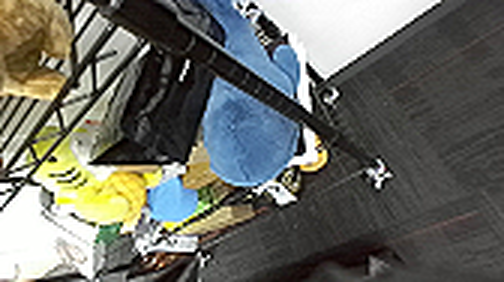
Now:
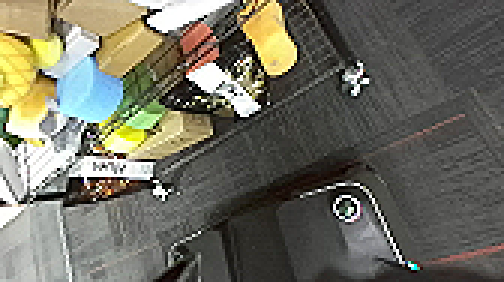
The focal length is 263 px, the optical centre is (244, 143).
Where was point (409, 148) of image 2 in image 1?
[431, 237]
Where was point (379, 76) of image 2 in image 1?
[398, 170]
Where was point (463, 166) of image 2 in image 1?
[481, 259]
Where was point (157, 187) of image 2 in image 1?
[198, 255]
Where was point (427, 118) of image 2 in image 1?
[445, 211]
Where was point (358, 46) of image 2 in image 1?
[379, 143]
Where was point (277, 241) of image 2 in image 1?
out of view
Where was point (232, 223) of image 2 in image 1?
out of view
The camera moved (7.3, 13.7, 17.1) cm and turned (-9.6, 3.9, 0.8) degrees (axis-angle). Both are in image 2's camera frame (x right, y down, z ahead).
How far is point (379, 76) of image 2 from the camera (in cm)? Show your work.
Same point in image 1: (398, 170)
Lens distortion: small
Without the rotation = (398, 170) rotated by (9.6, -3.9, -0.8) degrees = (375, 124)
Shift in y = 124 - 76 = 48 px
Pixels from centre = 124 - 143 = -19 px
Depth = (focal length · move down - pixels from centre · move ahead) / shift = (263 · 13.7 - (-19) · 17.1) / 48 = (3603.1 - (-324.9)) / 48 = 3928 / 48 = 81.8 cm
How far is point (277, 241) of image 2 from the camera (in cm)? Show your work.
Same point in image 1: out of view, so can't triangulate
Depth ≈ 67.9 cm
